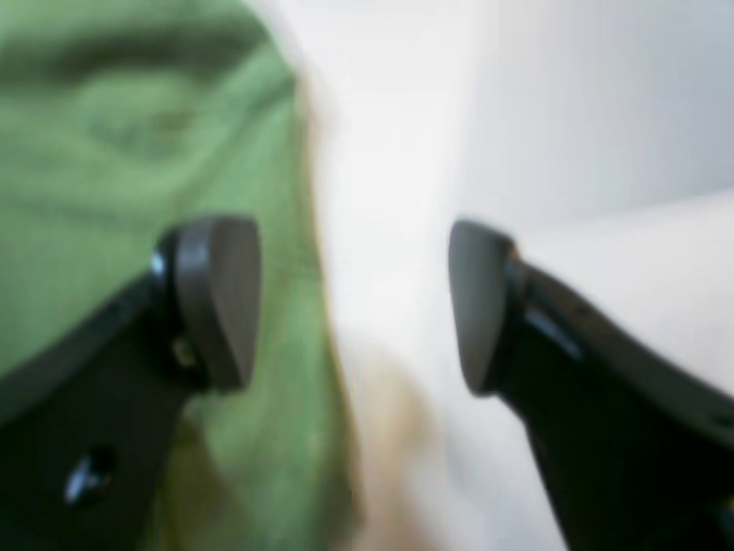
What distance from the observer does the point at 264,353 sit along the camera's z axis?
165 millimetres

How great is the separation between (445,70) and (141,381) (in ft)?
0.595

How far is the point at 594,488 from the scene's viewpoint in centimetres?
6.7

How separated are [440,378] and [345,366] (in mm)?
38

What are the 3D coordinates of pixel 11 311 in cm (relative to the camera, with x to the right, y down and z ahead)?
(-13.8, 1.4, 15.7)

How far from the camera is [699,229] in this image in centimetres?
19.3

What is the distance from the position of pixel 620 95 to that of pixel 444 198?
4.03 inches

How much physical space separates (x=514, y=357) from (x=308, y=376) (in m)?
0.098

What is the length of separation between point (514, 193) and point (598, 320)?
124 millimetres

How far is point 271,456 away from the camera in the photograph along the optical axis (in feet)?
0.523

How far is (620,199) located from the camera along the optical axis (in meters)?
0.192

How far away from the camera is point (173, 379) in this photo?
0.086 metres

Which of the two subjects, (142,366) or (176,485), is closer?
(142,366)

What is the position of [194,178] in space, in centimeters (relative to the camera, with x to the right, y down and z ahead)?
(-7.2, -4.1, 17.3)

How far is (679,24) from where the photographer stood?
21.2 centimetres

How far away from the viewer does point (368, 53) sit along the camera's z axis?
0.191m

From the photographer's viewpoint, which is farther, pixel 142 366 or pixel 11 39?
pixel 11 39

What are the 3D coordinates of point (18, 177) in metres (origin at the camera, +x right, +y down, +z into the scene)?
(-0.142, -0.040, 0.165)

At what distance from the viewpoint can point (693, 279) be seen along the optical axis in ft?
0.618
